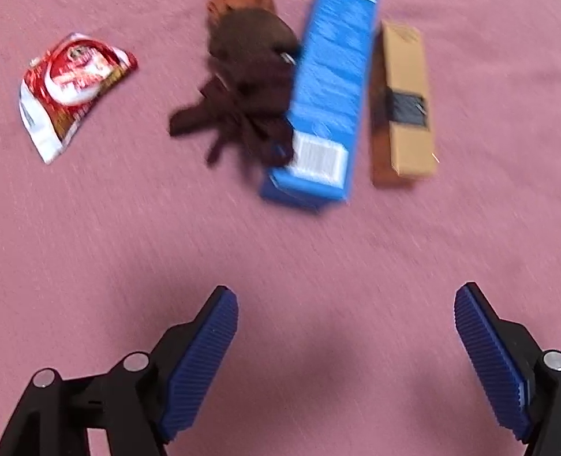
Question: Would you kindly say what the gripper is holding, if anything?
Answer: Nothing; it's empty

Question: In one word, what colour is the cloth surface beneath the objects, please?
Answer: Pink

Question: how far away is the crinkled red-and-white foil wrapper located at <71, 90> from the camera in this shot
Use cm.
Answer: approximately 19.4 cm

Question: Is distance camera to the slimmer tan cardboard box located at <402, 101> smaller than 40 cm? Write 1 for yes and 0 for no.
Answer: 1

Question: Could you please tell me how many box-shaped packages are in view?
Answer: Two boxes

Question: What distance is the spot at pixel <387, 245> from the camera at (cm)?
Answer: approximately 24.0 cm

